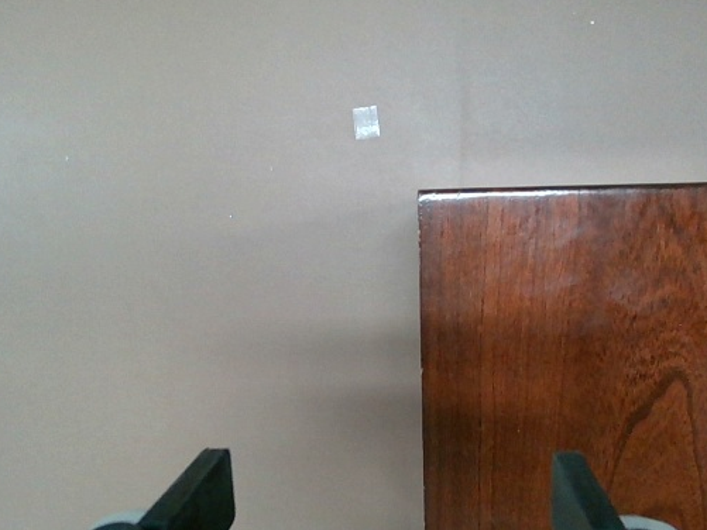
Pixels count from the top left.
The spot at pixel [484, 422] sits 336 millimeters from the camera.
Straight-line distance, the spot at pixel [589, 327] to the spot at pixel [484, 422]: 87 millimeters.
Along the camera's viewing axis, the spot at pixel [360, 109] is 537 millimeters out.
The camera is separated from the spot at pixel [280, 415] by 574 millimeters.
